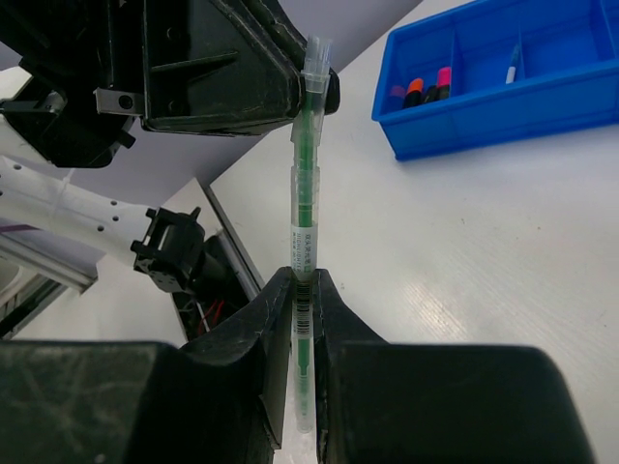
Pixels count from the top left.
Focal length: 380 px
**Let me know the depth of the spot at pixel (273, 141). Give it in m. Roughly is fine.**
0.71 m

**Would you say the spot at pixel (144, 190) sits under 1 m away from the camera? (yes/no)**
yes

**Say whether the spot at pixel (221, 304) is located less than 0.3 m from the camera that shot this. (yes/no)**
no

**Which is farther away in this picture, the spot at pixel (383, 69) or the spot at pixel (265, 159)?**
the spot at pixel (265, 159)

